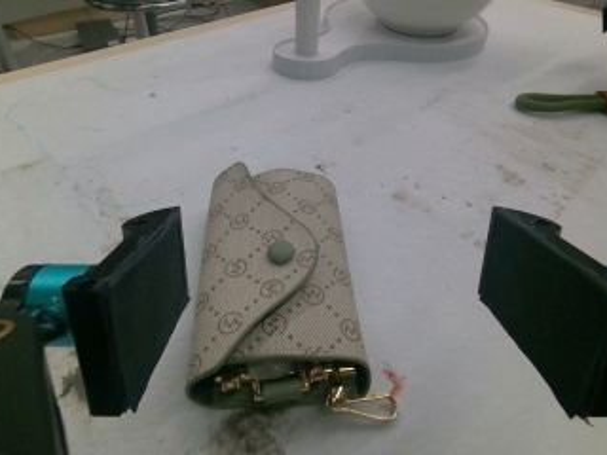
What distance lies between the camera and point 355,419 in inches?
5.64

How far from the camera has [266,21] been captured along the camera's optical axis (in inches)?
17.90

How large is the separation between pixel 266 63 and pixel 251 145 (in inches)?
5.39

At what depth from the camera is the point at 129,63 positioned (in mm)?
359

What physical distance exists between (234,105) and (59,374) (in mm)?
221

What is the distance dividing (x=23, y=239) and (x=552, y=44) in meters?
0.508

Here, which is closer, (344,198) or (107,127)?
(344,198)

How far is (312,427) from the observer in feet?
0.461

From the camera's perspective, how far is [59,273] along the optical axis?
0.263 ft

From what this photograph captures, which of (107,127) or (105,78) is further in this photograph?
(105,78)

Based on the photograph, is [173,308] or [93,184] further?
[93,184]

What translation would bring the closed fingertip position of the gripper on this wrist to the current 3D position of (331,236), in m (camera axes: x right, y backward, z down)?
(0.004, -0.065, -0.004)

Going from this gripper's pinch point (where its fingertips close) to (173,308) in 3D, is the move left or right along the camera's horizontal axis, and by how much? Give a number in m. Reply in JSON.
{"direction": "left", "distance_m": 0.038}

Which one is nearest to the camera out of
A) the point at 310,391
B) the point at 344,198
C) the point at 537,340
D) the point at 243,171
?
the point at 537,340

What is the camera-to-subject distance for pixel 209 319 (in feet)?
0.462

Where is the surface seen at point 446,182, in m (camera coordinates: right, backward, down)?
(0.085, -0.247, -0.027)

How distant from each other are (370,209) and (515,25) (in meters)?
0.397

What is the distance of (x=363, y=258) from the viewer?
0.653ft

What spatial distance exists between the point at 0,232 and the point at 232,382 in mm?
152

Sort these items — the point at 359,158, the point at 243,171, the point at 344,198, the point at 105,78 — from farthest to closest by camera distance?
the point at 105,78 → the point at 359,158 → the point at 344,198 → the point at 243,171

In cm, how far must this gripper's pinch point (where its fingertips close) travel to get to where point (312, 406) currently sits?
6.5

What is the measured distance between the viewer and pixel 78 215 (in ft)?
0.702

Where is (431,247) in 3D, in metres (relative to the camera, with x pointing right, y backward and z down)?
(0.064, -0.207, 0.010)

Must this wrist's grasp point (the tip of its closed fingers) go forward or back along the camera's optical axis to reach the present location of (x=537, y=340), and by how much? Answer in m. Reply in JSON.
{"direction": "back", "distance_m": 0.028}

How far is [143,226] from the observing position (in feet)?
0.300

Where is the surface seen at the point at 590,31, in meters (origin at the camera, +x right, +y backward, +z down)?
(0.329, -0.473, -0.225)
